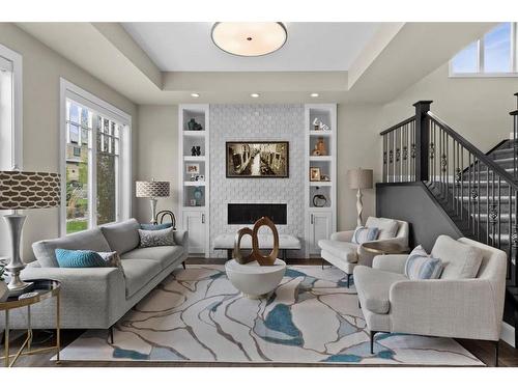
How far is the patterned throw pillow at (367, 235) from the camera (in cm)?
420.3
